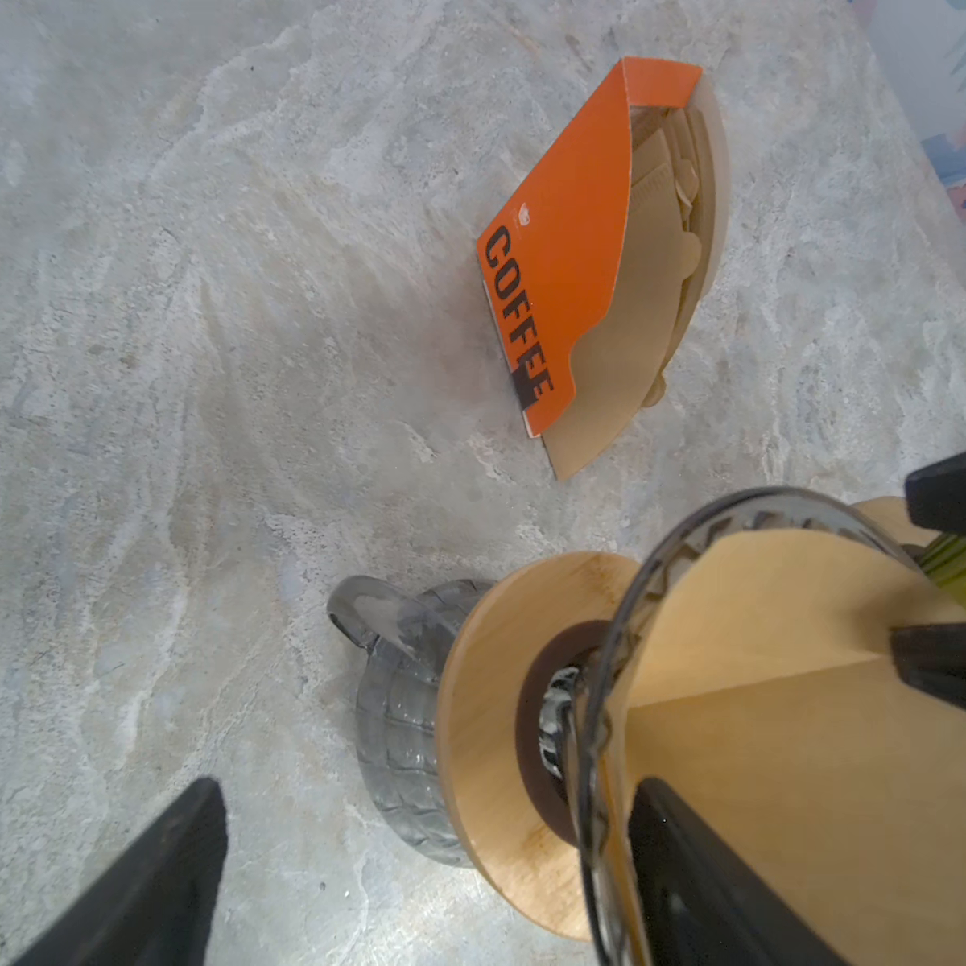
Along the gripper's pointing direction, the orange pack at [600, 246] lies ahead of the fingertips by 7.4 in.
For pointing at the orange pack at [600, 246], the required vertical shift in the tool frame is up.
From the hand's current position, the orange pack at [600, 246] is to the right.
